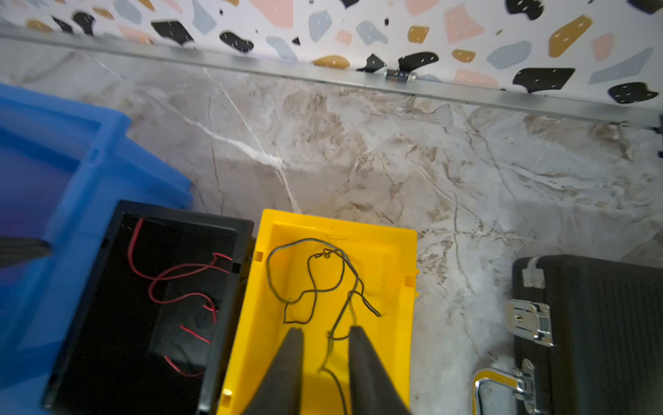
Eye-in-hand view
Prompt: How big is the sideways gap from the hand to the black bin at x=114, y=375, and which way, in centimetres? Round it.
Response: 19 cm left to line up with the black bin at x=114, y=375.

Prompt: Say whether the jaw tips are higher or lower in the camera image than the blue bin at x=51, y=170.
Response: In the camera image, the jaw tips appear lower than the blue bin at x=51, y=170.

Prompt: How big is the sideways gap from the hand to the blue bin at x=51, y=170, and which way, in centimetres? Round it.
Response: 30 cm left to line up with the blue bin at x=51, y=170.

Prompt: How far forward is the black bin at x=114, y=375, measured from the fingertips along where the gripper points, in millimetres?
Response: The black bin at x=114, y=375: 54 mm.

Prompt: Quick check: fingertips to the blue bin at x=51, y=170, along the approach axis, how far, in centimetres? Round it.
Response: 18 cm forward.

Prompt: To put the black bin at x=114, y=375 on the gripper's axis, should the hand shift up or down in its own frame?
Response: For pointing at the black bin at x=114, y=375, the required vertical shift in the gripper's own frame is down.

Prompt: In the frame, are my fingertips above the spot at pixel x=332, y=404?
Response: Yes.

